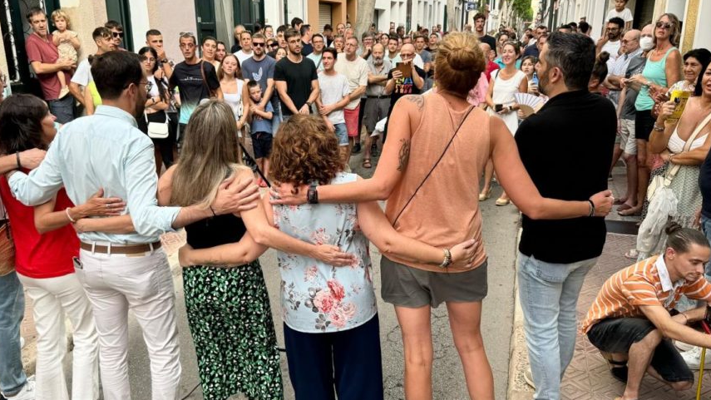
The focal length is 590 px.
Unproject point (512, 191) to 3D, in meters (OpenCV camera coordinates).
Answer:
(0.71, -0.04, 2.68)

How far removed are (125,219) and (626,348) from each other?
2790mm

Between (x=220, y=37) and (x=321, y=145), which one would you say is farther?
(x=220, y=37)

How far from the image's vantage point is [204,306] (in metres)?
2.82

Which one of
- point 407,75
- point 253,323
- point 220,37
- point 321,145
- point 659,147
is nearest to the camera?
point 321,145

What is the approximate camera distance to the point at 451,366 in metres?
3.90

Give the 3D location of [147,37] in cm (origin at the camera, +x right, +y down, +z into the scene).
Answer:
(-308, -241, 866)

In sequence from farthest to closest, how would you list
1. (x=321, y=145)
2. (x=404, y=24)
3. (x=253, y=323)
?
1. (x=404, y=24)
2. (x=253, y=323)
3. (x=321, y=145)

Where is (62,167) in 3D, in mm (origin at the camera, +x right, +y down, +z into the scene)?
(-1351, -150, 2678)

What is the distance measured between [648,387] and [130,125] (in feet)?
10.8

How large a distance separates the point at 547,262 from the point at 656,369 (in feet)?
3.90

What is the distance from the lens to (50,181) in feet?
8.90

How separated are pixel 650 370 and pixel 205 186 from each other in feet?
9.18

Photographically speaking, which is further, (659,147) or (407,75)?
(407,75)

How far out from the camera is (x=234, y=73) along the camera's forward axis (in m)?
7.89

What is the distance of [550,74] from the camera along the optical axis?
276cm

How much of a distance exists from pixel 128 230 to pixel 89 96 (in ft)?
14.8

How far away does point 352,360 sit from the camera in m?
2.70

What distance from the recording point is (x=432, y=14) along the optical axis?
4616 cm

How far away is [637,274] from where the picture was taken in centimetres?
331

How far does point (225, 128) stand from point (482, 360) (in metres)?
1.65

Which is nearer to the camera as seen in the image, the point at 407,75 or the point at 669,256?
the point at 669,256

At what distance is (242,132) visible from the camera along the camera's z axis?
8301 mm
